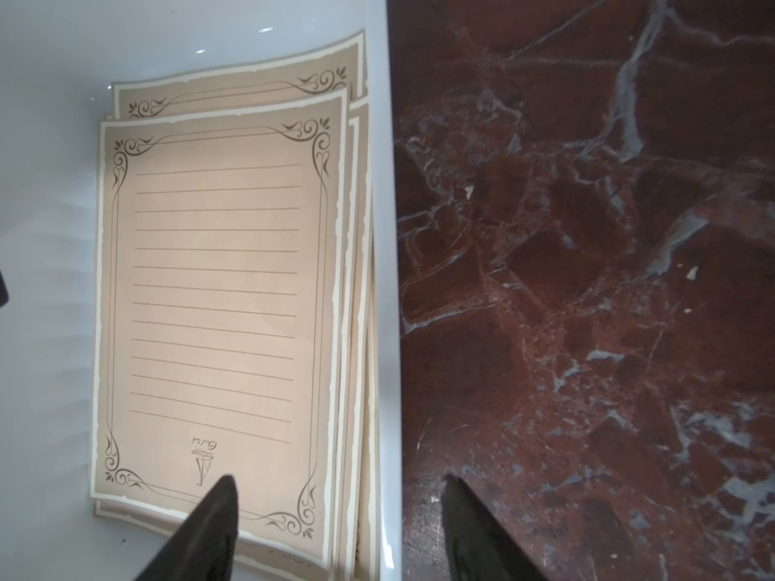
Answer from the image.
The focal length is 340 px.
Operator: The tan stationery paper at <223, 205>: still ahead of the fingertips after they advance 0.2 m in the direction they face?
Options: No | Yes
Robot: No
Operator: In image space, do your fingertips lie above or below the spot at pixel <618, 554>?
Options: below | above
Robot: above
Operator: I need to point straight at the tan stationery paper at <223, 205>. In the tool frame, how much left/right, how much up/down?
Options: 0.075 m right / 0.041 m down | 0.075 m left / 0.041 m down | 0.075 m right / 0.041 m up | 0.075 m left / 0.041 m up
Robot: 0.075 m left / 0.041 m up
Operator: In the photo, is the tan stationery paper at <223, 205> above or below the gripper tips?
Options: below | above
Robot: above
